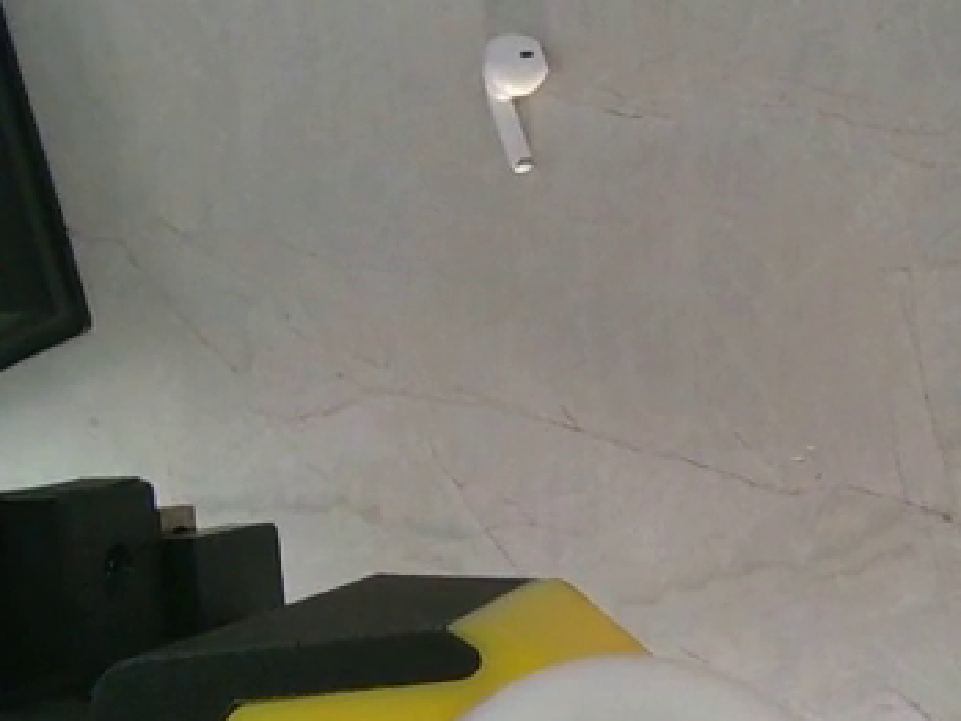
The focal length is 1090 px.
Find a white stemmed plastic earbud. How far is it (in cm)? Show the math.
Pixel: (513, 70)
Edges: (503, 147), (519, 36)
Size in the image = sqrt((519 - 503)^2 + (147 - 36)^2) = 112 px
Real size ≈ 2.7 cm
Depth = focal length * real size / size in the image = 1090 * 2.7 / 112 = 26.3 cm
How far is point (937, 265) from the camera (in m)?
0.246
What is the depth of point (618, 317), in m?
0.277
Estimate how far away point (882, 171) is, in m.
0.248
